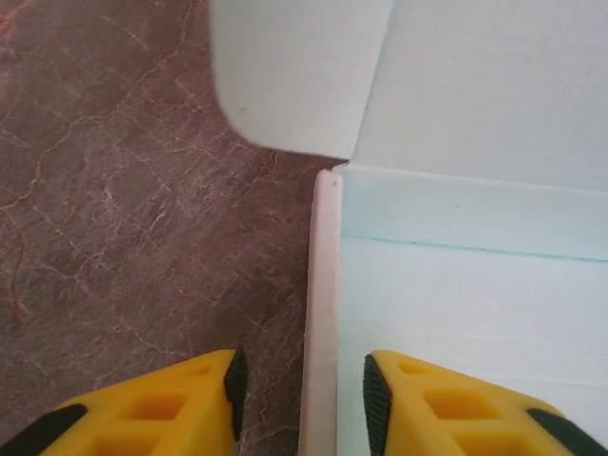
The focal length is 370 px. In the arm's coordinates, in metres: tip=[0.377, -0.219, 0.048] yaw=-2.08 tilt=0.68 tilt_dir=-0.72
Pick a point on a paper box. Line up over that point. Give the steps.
Paper box: at (456, 285)
Going straight down, the gripper lands at: (304, 367)
Error right in the image ≈ 0.062 m
Error up in the image ≈ 0.023 m
Image right, in the arm's axes = (cos(yaw), sin(yaw)) = (cos(-2.08), sin(-2.08)) = (-0.487, -0.873)
Image up, in the arm's axes = (-sin(yaw), cos(yaw)) = (0.873, -0.487)
Move = error right · image right + error up · image up = 0.062 · (-0.487, -0.873) + 0.023 · (0.873, -0.487) = (-0.010, -0.065) m
Goal = tip + move = (0.377, -0.219) + (-0.010, -0.065) = (0.367, -0.284) m
Distance to move = √((-0.010)² + (-0.065)²) = 0.066 m
Lined up already (within 0.02 m)? 0.066 ≥ 0.02, so no
